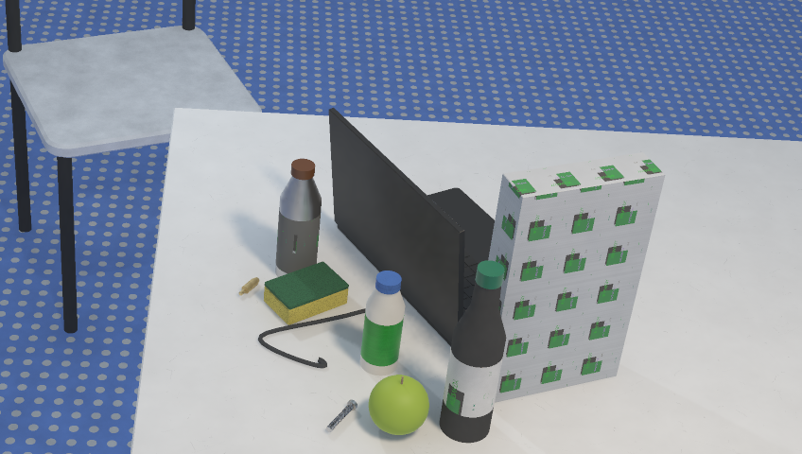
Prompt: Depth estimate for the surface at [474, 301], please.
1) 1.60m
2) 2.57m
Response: 1) 1.60m

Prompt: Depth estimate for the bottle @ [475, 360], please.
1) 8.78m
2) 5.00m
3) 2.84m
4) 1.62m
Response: 4) 1.62m

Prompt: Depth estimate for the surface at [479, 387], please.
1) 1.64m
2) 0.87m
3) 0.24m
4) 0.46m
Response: 1) 1.64m

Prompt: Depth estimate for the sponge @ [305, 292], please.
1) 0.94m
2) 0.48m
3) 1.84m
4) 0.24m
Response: 3) 1.84m

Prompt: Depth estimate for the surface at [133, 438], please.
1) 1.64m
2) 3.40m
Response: 1) 1.64m

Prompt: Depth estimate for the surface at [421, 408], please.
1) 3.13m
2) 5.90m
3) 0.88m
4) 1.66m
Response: 4) 1.66m

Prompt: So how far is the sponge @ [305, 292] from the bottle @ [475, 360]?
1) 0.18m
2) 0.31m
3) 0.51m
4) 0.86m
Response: 2) 0.31m

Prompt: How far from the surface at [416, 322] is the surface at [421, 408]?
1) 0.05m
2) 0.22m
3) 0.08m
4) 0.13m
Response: 2) 0.22m

